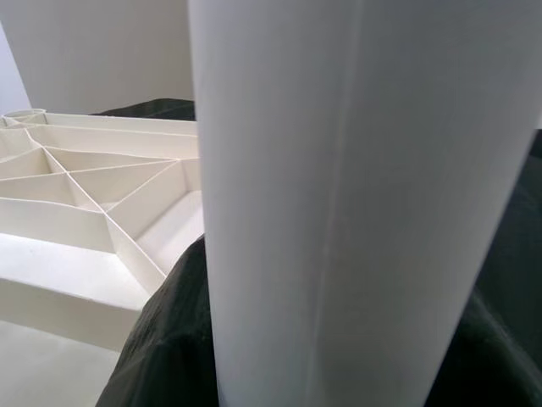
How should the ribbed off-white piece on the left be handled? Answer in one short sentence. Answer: Hold it by its sturdy outer edge and avoid bending the thin ribs.
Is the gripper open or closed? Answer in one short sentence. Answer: I can't tell, because the gripper's fingers aren't clearly visible in the photo.
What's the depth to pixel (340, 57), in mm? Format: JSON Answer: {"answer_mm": 42}
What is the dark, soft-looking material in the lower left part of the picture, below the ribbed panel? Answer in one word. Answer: Fabric
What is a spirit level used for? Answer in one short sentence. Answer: It is used to check whether a surface is perfectly horizontal or vertical.
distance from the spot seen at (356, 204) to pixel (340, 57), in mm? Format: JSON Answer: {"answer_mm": 20}
